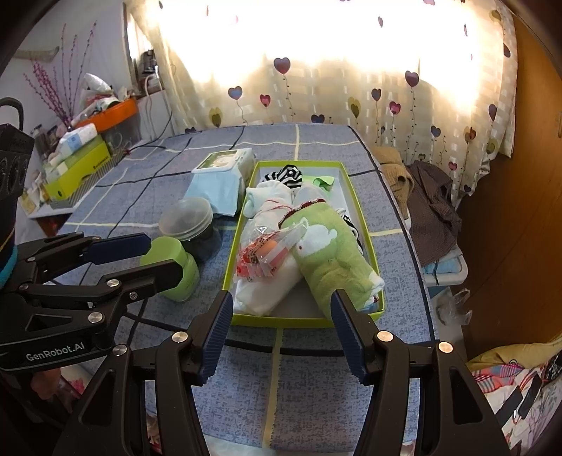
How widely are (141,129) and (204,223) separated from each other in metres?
0.885

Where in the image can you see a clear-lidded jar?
[191,220]

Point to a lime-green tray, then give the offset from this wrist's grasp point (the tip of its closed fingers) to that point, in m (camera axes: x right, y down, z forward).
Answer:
[299,320], offset (0.015, 0.034, 0.047)

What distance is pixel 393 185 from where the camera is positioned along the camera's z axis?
1.672 ft

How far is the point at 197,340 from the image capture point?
0.072 metres

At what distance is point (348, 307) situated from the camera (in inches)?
3.77

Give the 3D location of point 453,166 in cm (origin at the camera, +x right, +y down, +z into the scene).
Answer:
(71.4, -29.6, 64.1)

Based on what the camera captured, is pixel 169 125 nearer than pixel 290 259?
No

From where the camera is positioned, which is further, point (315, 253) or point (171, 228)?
point (171, 228)

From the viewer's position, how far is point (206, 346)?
7.1 centimetres

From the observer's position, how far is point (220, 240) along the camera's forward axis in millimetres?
283

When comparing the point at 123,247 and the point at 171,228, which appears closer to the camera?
the point at 123,247

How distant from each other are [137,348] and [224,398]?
115 mm

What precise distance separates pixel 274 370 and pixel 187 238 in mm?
165

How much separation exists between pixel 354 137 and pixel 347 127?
0.099 metres

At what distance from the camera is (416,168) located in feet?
2.342

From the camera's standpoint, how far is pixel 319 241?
192mm

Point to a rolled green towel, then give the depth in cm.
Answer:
[329, 252], 18.7 cm

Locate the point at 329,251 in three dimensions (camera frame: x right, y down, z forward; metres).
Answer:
(0.043, 0.011, 0.187)

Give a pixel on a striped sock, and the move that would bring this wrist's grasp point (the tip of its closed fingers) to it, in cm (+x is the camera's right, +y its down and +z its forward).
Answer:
(289,173), offset (1.3, -14.2, 20.9)

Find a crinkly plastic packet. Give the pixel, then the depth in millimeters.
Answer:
[267, 252], 185 millimeters

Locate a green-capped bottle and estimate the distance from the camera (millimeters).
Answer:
[188, 277], 217 millimeters

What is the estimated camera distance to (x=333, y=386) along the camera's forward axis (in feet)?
0.509
